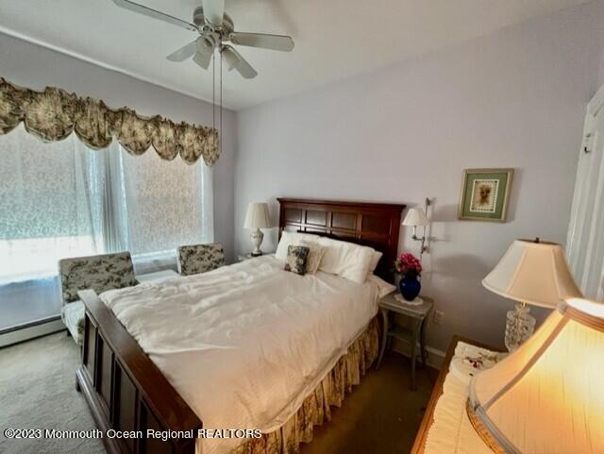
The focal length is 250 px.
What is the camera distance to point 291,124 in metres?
3.34

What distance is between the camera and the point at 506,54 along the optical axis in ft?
6.29

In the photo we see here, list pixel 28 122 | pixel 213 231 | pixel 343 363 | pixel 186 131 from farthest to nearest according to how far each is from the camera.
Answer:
1. pixel 213 231
2. pixel 186 131
3. pixel 28 122
4. pixel 343 363

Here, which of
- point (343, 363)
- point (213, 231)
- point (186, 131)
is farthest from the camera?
point (213, 231)

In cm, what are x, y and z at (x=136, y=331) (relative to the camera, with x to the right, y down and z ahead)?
(-96, 61, 146)

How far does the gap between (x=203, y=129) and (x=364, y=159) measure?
229 centimetres

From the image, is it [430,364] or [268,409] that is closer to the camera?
[268,409]

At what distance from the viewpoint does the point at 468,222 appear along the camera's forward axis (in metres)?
2.15

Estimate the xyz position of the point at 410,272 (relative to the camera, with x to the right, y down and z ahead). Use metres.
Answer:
(0.92, 0.39, 2.16)

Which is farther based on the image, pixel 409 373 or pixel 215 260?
pixel 215 260

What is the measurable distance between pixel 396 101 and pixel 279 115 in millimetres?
1601

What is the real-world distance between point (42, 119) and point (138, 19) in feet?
4.35

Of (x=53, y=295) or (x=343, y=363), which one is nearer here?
(x=343, y=363)

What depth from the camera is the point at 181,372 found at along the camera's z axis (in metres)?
1.15

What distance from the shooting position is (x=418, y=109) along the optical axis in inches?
92.5

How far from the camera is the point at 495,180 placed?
2.00 meters

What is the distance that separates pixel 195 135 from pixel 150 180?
0.85 meters

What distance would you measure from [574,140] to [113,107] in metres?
4.17

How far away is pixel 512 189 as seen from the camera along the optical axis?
1.95 metres

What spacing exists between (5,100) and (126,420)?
2745 millimetres

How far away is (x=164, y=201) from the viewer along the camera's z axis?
3.36 m

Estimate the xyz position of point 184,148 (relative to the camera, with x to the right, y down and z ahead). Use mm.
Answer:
(-1560, -1040, 3359)

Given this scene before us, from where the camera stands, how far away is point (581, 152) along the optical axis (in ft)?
5.49
